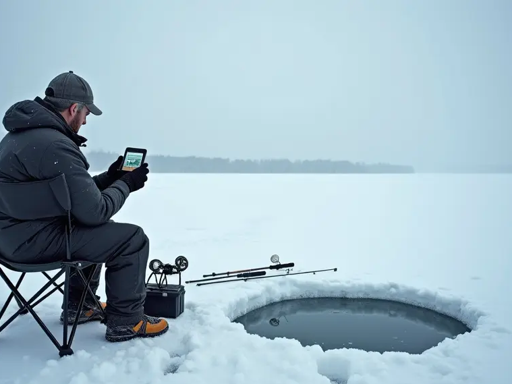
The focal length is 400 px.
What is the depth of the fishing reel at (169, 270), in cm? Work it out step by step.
Opposite edges: (148, 267), (188, 262)
Actual size: about 32.8 cm
Apparent size = sqrt((188 - 148)^2 + (267 - 262)^2) = 40 px
Depth = focal length * actual size / apparent size = 400 * 32.8 / 40 = 328.0 cm
